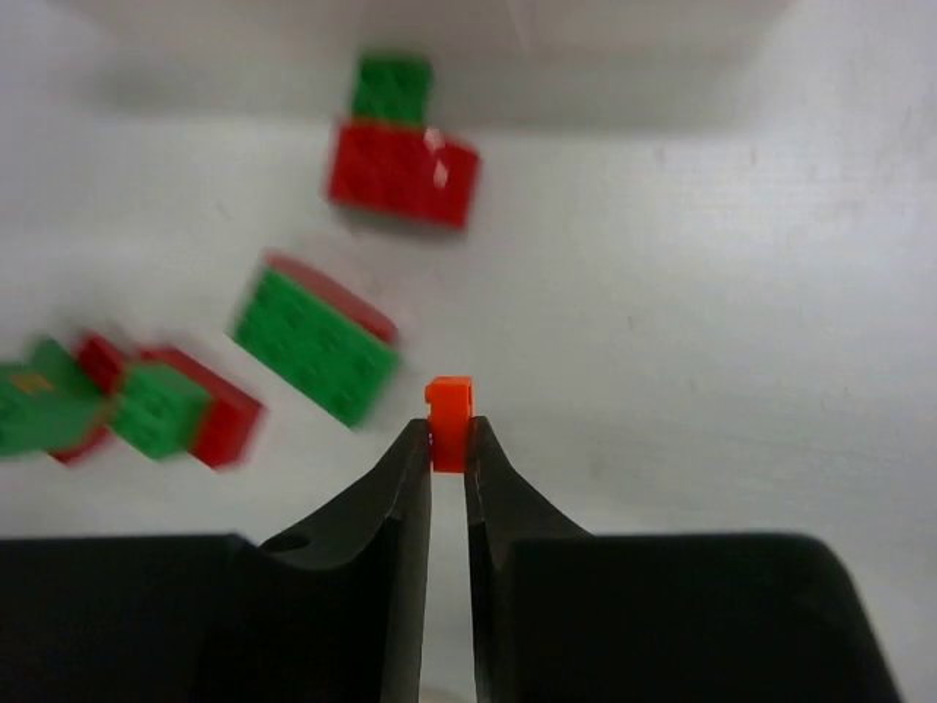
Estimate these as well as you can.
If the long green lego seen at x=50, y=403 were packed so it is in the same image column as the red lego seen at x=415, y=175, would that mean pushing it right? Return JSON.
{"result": "yes"}
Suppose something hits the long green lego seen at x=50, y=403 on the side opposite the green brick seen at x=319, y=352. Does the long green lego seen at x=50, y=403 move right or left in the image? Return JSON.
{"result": "right"}
